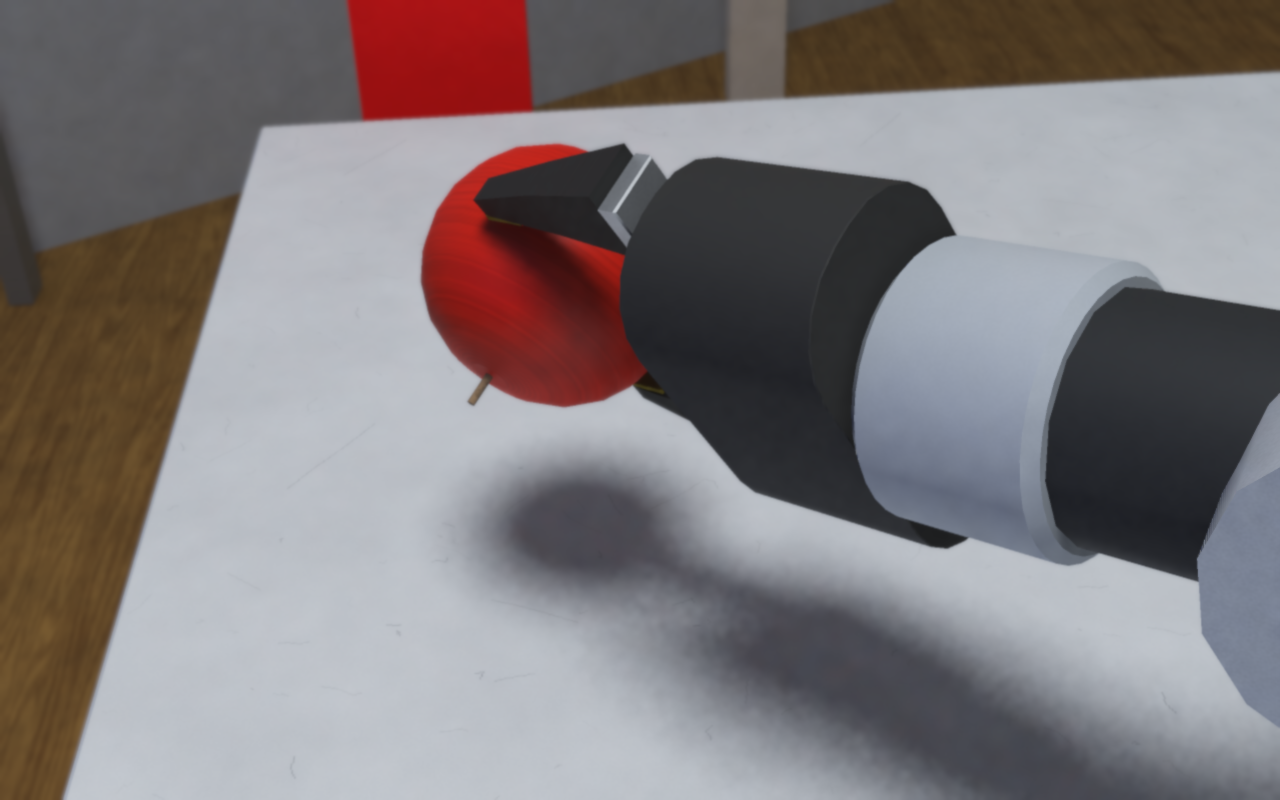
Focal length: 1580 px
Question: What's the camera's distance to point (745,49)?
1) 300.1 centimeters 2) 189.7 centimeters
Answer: 1

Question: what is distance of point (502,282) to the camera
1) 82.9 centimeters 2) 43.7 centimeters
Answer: 2

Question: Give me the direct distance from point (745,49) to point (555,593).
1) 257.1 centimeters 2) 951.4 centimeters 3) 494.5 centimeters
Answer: 1

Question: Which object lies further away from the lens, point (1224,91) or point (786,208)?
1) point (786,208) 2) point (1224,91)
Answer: 2

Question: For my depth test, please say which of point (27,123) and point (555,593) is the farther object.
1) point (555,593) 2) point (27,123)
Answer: 2

